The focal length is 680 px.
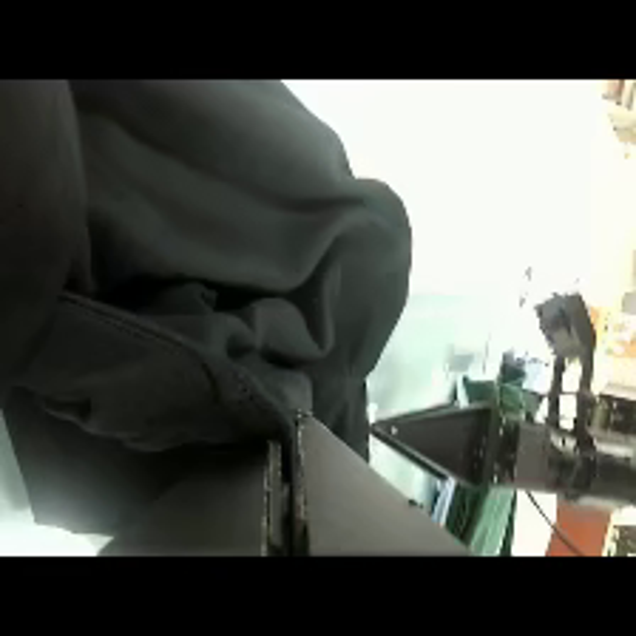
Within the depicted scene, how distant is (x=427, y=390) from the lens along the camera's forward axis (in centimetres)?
64.8

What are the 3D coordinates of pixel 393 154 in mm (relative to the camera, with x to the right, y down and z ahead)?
(69, -124, 485)

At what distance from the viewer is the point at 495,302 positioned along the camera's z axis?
79.8 cm

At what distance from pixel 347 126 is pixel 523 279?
55.4 cm

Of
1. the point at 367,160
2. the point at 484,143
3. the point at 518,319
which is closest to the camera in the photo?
the point at 367,160

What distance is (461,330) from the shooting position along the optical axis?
70.4cm

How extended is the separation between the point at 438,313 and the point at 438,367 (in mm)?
61

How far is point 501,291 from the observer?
0.812 m

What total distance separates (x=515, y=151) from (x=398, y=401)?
34.3 centimetres

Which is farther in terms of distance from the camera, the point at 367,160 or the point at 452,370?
the point at 452,370

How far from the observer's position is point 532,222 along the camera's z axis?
882 millimetres

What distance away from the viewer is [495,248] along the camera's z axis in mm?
757

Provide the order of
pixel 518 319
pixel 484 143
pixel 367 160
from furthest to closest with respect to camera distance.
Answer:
pixel 518 319, pixel 484 143, pixel 367 160

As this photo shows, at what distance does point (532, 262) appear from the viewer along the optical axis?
3.031ft

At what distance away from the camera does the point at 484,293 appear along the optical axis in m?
0.752

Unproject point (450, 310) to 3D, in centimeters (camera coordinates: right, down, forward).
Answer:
(14.9, -1.8, 66.1)

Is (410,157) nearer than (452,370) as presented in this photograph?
Yes

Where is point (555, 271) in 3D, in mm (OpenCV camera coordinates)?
(404, -91, 1066)

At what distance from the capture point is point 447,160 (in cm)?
57.9

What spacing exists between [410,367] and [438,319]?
0.066m

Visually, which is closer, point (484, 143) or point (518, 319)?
point (484, 143)

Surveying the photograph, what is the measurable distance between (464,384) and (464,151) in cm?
26.0

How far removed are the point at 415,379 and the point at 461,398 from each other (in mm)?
152
